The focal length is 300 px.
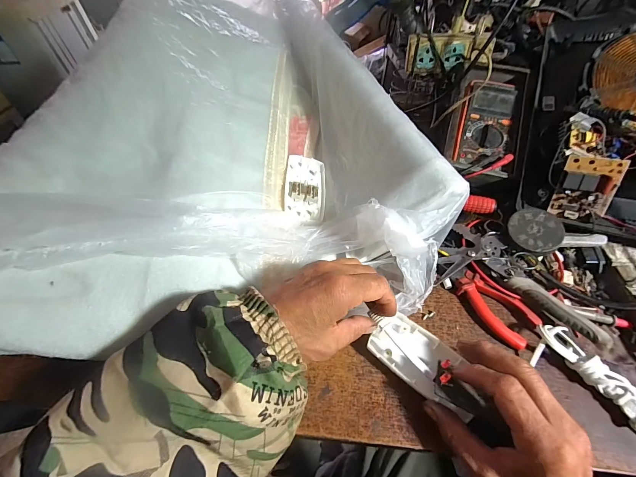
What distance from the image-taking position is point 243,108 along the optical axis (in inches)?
15.71

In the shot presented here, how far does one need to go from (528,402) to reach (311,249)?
22.9cm

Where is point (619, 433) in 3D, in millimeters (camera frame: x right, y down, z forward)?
(276, 179, 270)

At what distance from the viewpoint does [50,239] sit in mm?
250

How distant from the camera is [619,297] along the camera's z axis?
33.8cm

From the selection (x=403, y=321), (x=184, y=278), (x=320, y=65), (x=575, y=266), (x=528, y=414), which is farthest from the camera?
(x=320, y=65)

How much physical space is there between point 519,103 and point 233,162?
447 mm

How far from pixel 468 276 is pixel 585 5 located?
2.354 feet

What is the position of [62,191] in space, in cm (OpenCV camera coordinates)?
(-24.6, -4.6, 28.5)

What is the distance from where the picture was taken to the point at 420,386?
278 mm

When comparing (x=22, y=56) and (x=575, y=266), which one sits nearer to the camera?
(x=575, y=266)

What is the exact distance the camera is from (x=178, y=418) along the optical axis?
0.197 m

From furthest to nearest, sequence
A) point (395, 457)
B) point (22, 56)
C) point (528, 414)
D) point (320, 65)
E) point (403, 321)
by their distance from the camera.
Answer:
point (22, 56)
point (395, 457)
point (320, 65)
point (403, 321)
point (528, 414)

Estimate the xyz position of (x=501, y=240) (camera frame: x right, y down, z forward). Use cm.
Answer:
(23.0, 0.3, 37.1)

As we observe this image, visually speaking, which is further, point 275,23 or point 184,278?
point 275,23

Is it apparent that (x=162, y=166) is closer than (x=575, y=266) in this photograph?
Yes

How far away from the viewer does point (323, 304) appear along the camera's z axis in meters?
0.230

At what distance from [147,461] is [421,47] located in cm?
63.4

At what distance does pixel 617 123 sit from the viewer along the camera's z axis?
37.1cm

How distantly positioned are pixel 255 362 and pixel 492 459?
0.627ft

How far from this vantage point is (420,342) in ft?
1.007

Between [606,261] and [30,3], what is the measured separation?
1.918 m

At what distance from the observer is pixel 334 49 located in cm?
42.0
